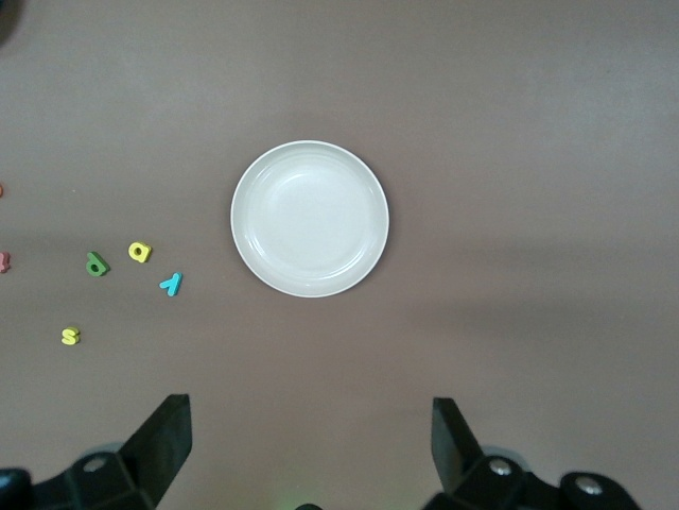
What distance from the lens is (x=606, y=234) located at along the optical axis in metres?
0.529

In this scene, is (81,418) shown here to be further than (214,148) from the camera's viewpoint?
Yes

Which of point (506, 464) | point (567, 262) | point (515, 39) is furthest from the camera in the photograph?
point (567, 262)

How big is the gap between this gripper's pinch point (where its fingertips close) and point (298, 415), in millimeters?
486

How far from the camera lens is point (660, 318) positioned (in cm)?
55.2

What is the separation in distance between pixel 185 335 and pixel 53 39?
0.411 meters

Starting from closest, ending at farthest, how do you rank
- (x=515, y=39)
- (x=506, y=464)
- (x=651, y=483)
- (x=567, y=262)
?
(x=506, y=464)
(x=515, y=39)
(x=567, y=262)
(x=651, y=483)

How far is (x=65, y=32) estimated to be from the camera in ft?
1.634

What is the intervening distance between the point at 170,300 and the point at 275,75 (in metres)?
0.334

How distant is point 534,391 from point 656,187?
31.4 centimetres

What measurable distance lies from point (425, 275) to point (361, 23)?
321mm

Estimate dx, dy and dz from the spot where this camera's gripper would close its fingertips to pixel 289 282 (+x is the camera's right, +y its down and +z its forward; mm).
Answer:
(-60, -26, 385)

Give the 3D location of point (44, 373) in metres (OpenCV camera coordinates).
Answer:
(-0.451, 0.176, 0.615)

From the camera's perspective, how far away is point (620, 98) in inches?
19.25

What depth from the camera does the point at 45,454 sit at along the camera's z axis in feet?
2.132

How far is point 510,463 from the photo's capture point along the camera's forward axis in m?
0.104

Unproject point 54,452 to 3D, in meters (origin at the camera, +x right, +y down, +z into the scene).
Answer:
(-0.458, 0.311, 0.648)

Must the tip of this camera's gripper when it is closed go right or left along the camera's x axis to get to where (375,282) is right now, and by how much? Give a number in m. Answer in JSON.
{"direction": "right", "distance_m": 0.055}

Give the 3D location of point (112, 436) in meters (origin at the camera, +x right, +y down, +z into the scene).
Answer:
(-0.359, 0.281, 0.636)

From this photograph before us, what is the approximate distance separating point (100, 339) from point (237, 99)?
0.398 m

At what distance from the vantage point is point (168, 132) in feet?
1.709

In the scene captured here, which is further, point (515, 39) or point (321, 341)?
point (321, 341)

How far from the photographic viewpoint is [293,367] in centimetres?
59.4

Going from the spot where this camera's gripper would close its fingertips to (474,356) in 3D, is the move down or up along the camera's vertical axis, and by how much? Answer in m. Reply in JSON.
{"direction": "down", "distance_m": 0.081}

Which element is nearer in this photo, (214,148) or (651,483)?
(214,148)

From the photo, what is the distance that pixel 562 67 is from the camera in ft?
1.587

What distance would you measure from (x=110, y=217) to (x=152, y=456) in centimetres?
51.6
